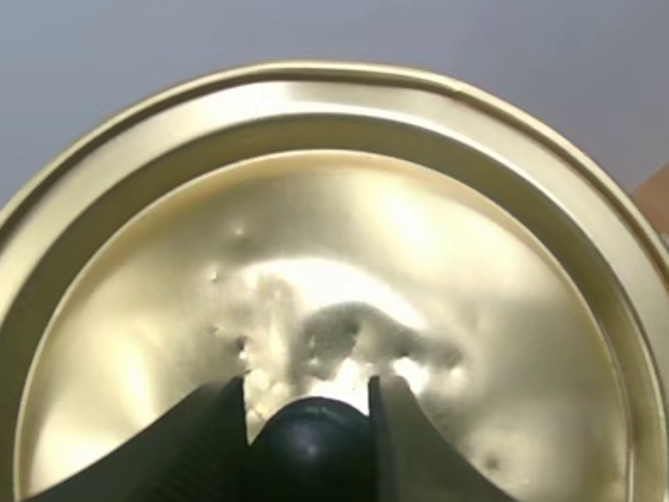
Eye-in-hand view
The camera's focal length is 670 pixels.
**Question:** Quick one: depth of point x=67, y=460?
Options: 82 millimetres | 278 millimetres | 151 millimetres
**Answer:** 151 millimetres

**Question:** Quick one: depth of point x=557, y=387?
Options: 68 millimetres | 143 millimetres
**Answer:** 143 millimetres

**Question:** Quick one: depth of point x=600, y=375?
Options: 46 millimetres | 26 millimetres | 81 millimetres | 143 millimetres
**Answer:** 143 millimetres

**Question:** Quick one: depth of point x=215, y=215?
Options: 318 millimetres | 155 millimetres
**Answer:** 155 millimetres

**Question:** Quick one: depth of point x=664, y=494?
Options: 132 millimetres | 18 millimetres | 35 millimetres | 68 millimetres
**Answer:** 132 millimetres

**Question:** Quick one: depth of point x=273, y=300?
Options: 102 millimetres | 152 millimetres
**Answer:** 152 millimetres

